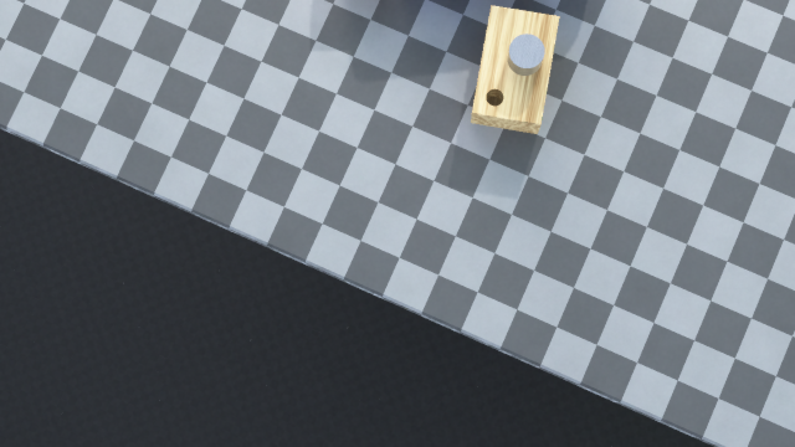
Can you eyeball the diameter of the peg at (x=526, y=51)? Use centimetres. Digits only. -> 2.3
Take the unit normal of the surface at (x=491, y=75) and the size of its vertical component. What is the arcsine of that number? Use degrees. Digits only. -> 90
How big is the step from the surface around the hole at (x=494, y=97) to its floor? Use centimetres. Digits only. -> 2.0
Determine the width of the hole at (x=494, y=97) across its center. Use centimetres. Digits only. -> 1.1
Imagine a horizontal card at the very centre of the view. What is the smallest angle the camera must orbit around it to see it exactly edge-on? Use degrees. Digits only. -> 82
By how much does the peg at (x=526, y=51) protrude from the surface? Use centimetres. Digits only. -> 1.8
